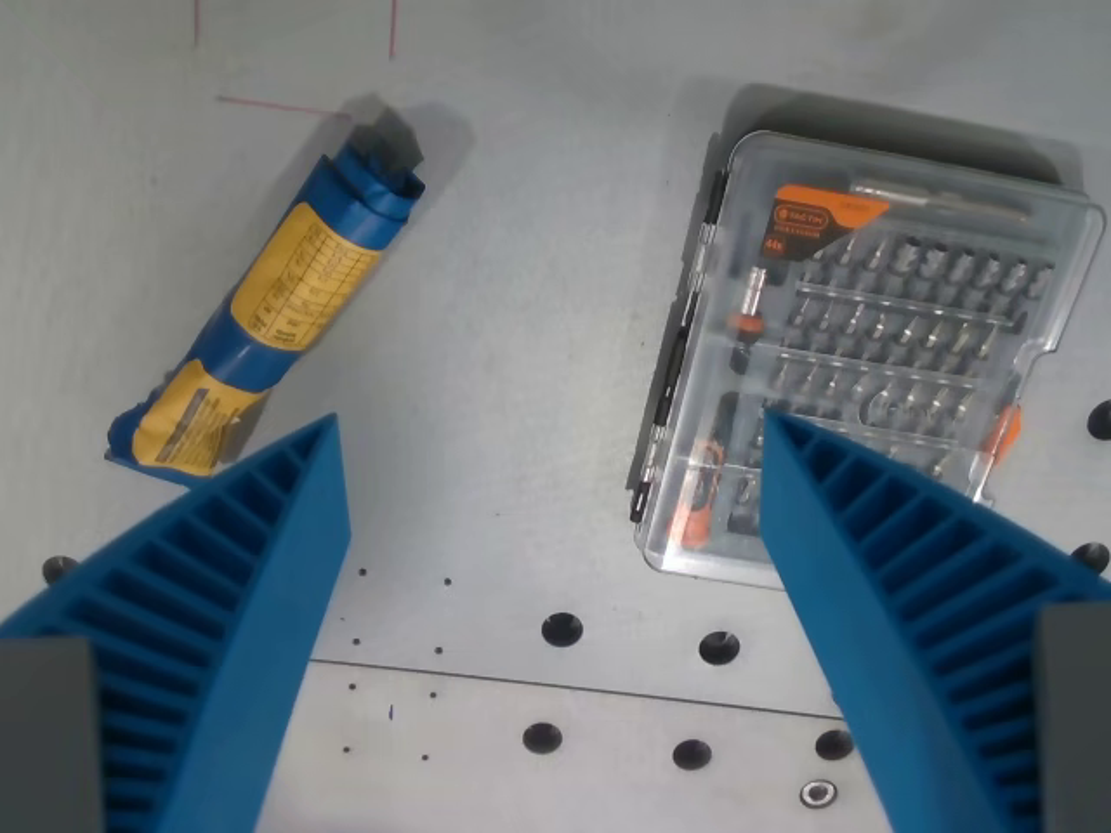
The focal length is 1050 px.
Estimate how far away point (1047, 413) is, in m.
0.422
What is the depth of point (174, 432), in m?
0.387
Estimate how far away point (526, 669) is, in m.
0.478
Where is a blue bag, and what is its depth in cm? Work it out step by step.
Position in the image: (280, 314)
Endpoints: (148, 474), (414, 136)
Size in the image = √((414 - 148)² + (474 - 136)²) = 430 px
True size ≈ 16.1 cm
Depth = focal length × true size / size in the image = 1050 × 16.1 / 430 = 39.3 cm
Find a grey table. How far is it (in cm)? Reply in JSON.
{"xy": [521, 259], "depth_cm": 39.0}
